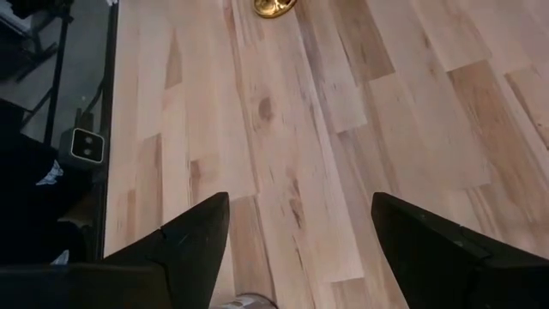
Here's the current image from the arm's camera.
Measured from the fingertips in the gripper frame, the brass candle stick holder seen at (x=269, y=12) lies 2.6 centimetres left, 10.6 centimetres up and 33.8 centimetres forward.
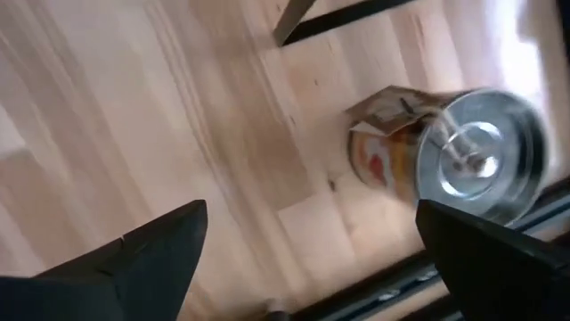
Measured from the fingertips in the gripper frame, the tin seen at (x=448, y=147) lies 6.9 centimetres right, 1.1 centimetres up and 4.2 centimetres forward.
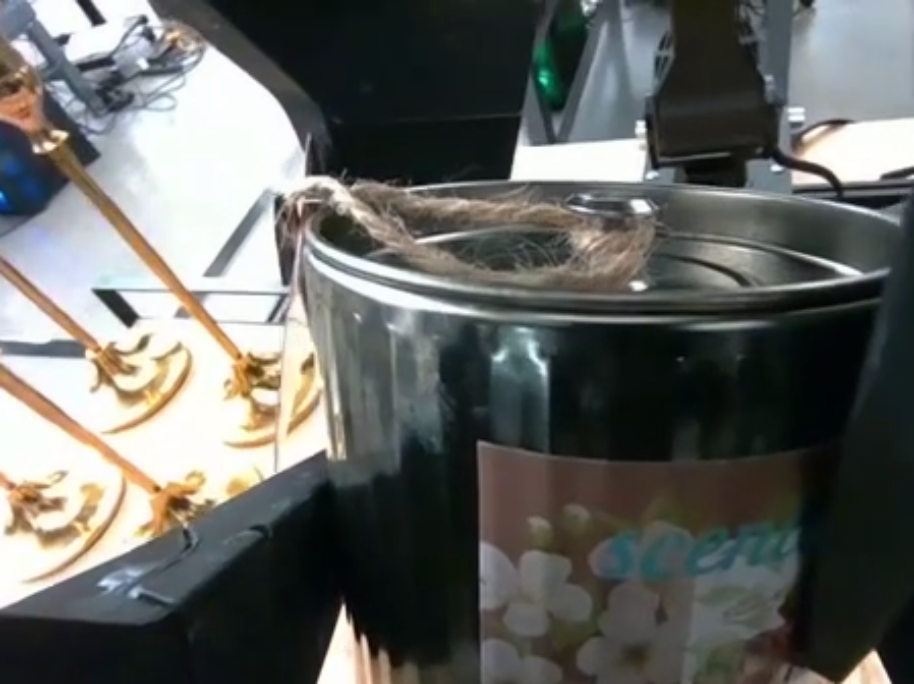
Measured from the fingertips in the gripper frame, the silver-grey metal jar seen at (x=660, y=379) lies 0.0 centimetres right, 3.5 centimetres up and 4.2 centimetres back.
